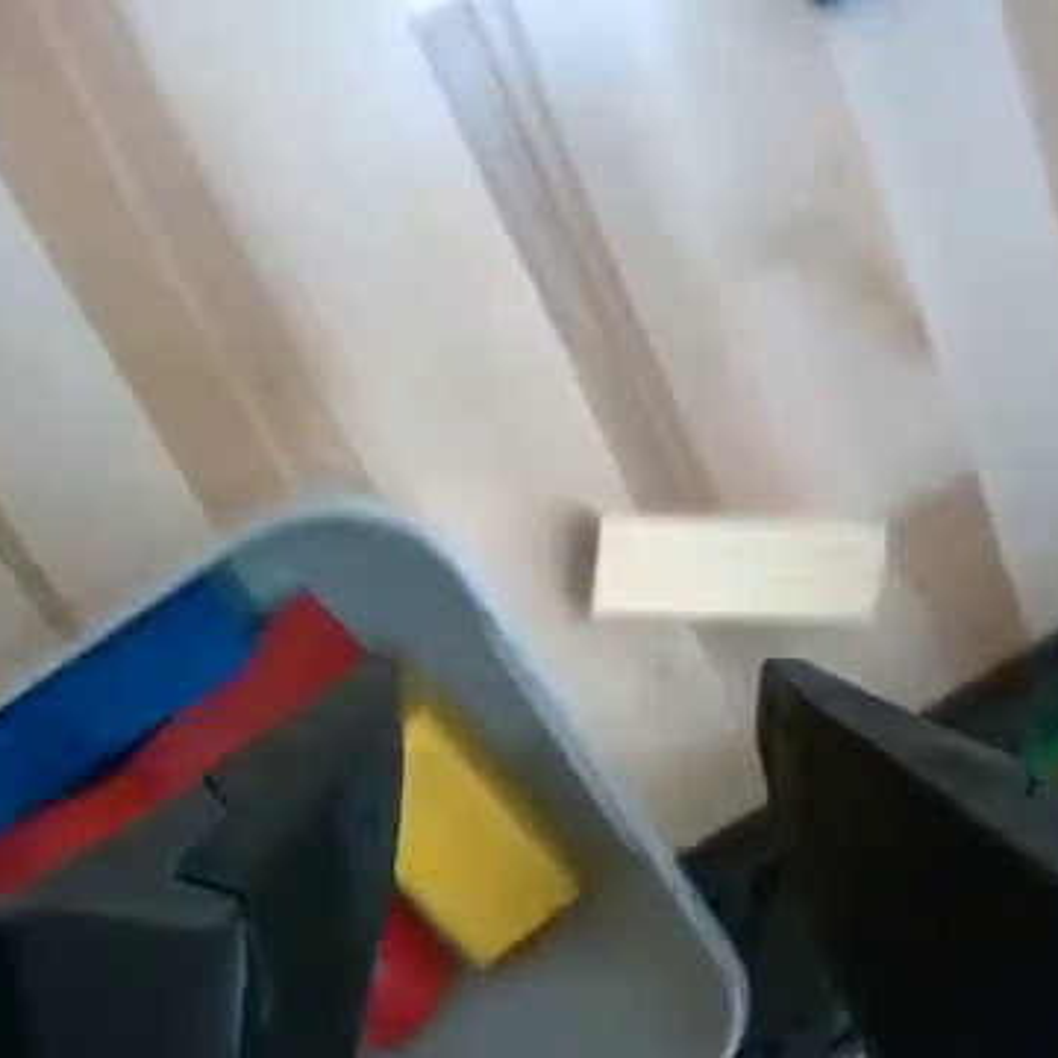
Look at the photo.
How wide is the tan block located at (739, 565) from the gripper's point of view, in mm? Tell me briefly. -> It's about 24 mm across.
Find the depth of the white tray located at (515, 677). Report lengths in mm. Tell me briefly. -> 242 mm.
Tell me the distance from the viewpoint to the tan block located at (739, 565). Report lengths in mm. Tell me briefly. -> Looks like 236 mm.
